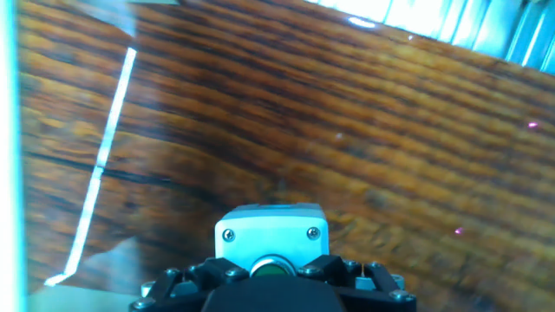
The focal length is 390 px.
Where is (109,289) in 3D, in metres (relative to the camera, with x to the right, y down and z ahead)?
(-0.227, 0.182, 0.525)

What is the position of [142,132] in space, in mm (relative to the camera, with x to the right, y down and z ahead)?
(-176, -26, 503)

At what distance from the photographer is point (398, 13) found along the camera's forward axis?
456 millimetres

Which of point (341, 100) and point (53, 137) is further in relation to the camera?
point (53, 137)

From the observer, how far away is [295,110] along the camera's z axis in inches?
18.81

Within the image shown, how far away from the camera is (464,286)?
0.469m

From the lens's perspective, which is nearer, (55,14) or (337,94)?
(337,94)

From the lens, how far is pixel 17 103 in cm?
52.2

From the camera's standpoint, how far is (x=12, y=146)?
52.7cm

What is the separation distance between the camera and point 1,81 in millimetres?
523

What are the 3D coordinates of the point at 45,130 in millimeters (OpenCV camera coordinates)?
(-309, -29, 519)

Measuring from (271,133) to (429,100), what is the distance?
0.623 feet

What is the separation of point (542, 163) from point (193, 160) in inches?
16.19

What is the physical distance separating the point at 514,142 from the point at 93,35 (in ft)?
1.729

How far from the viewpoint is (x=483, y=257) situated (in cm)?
46.3

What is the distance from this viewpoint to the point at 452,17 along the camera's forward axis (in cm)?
44.9

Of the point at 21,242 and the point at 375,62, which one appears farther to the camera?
the point at 21,242

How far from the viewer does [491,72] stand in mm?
448

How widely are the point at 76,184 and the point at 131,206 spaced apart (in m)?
0.080

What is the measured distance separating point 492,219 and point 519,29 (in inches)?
8.61

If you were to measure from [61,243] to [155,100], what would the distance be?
23.3 cm
